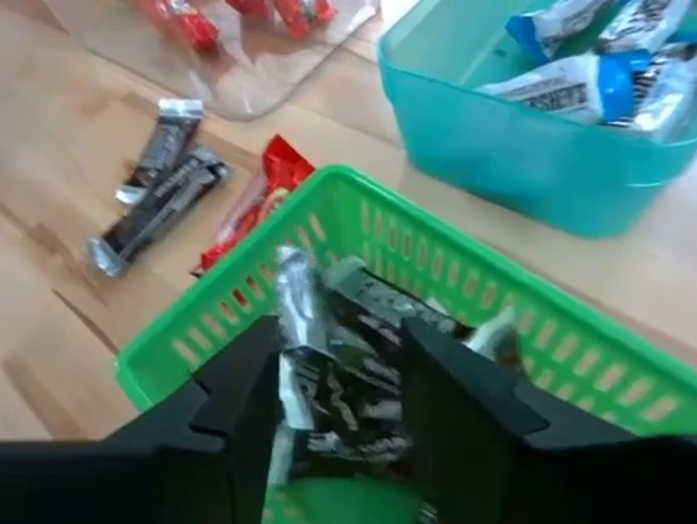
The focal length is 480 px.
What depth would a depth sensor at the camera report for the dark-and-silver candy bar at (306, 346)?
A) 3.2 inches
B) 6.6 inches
B)
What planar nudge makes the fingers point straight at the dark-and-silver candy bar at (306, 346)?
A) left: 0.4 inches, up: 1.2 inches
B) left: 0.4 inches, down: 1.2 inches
B)
